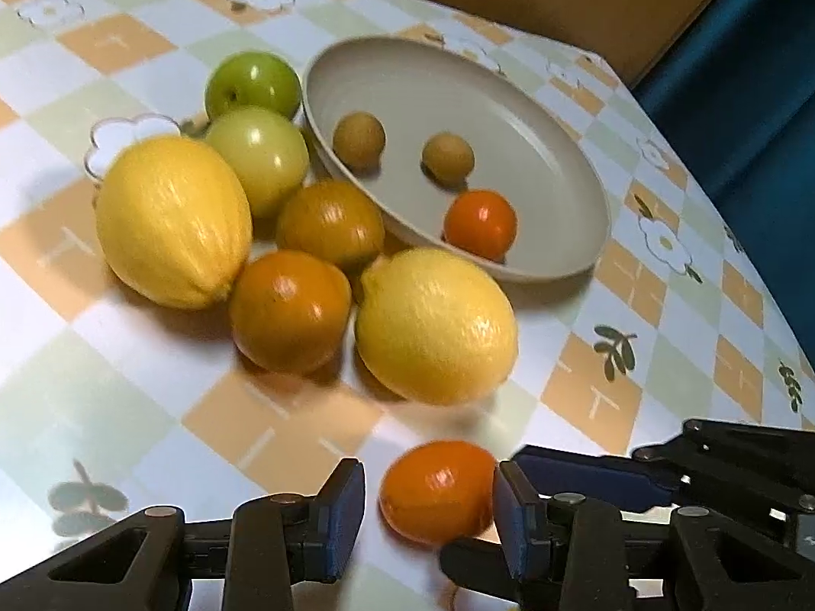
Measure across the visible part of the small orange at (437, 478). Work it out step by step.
Real span ≈ 3.7 cm
Endpoints: (430, 549), (441, 440)
Apparent span = √((441 − 430)² + (549 − 440)²) = 110 px
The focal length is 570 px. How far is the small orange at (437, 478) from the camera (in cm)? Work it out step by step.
Depth = focal length × real span / apparent span = 570 × 3.7 / 110 = 19.2 cm
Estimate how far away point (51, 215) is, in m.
0.193
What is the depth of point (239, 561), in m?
0.081
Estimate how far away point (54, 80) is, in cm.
22.5
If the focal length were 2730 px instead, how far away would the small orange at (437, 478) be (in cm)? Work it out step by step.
Depth = focal length × real span / apparent span = 2730 × 3.7 / 110 = 91.8 cm
